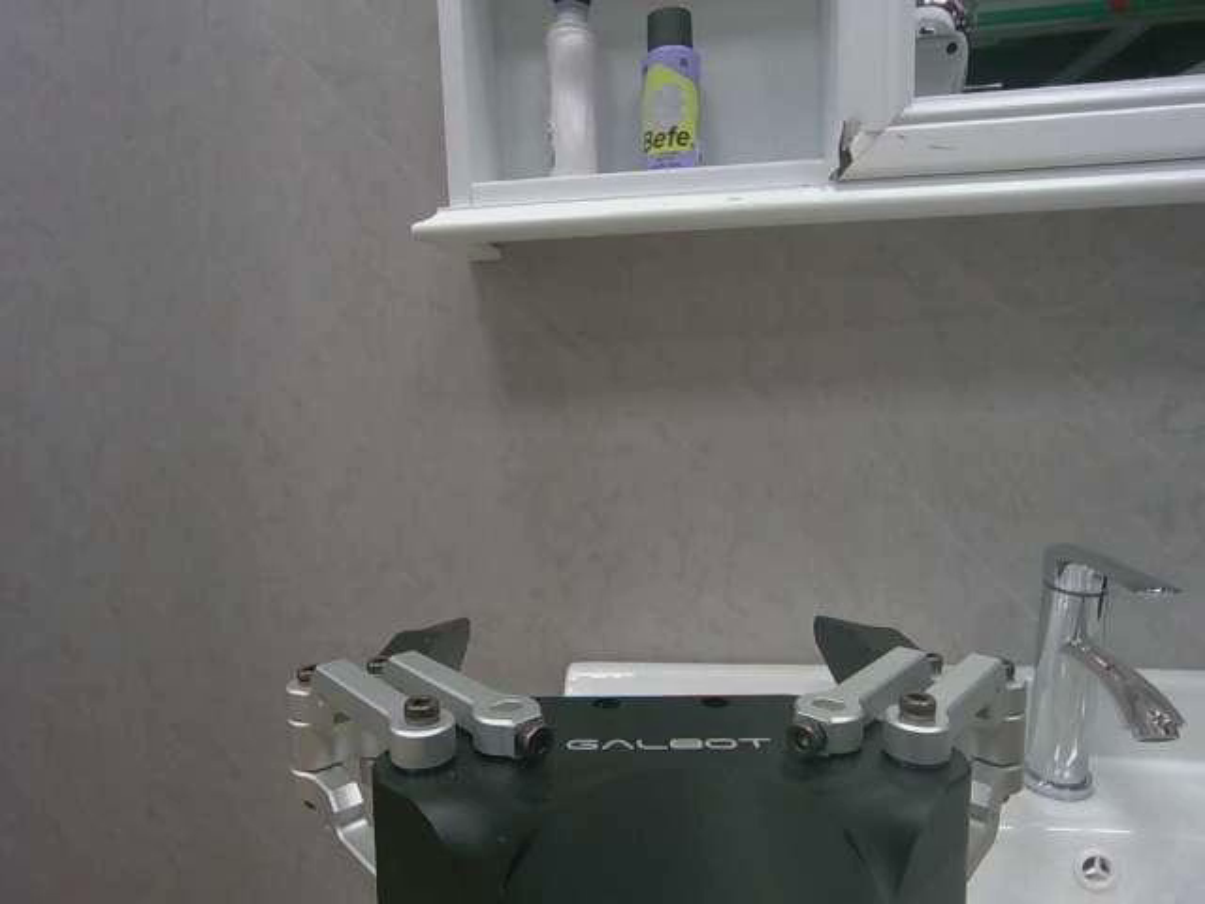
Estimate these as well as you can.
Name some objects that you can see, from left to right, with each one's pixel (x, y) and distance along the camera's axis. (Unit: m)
1. white bottle: [571, 46]; 0.554 m
2. purple bottle: [671, 115]; 0.542 m
3. chrome faucet: [1072, 658]; 0.536 m
4. white sink: [1140, 839]; 0.525 m

